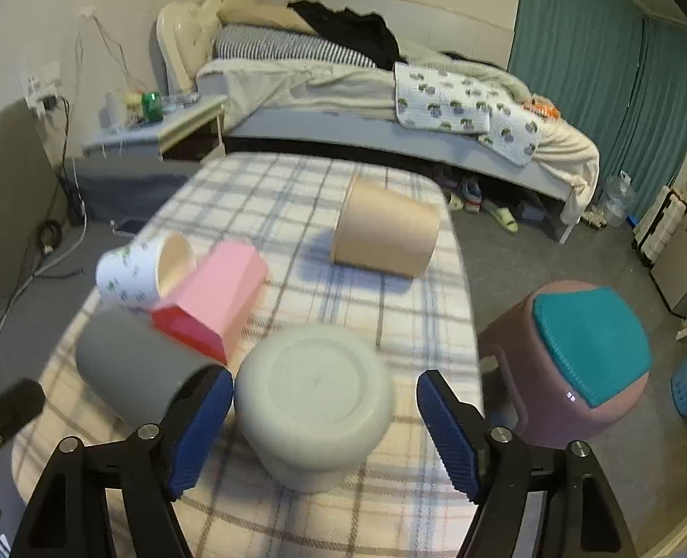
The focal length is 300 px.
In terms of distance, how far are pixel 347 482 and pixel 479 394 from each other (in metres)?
0.127

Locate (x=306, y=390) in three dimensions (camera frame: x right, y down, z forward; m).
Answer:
(-0.014, 0.043, 0.109)

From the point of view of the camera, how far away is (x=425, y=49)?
157.1 cm

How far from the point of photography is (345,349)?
124 millimetres

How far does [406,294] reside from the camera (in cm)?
28.8

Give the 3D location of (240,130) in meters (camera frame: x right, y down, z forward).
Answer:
(-0.456, -0.678, 1.194)

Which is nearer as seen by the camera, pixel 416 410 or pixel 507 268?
pixel 416 410

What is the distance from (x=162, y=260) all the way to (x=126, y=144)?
0.836m

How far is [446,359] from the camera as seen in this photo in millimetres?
241

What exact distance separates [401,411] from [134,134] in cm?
100.5

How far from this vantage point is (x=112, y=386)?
0.433 feet

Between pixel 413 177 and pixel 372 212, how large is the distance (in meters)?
0.264

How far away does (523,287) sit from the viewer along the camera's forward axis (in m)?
1.076

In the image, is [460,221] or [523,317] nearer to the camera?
[523,317]

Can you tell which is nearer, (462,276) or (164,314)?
(164,314)

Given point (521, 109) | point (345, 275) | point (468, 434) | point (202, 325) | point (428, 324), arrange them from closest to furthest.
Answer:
point (468, 434) < point (202, 325) < point (428, 324) < point (345, 275) < point (521, 109)

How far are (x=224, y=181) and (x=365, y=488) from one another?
427 millimetres

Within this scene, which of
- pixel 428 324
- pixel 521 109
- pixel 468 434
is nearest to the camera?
pixel 468 434

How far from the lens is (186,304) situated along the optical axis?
17.4 centimetres

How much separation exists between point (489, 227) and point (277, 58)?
1274 mm

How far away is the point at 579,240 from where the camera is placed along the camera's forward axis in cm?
145.7

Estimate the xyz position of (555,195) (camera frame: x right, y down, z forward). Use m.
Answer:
(1.032, -0.415, 1.165)

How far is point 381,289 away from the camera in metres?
0.290
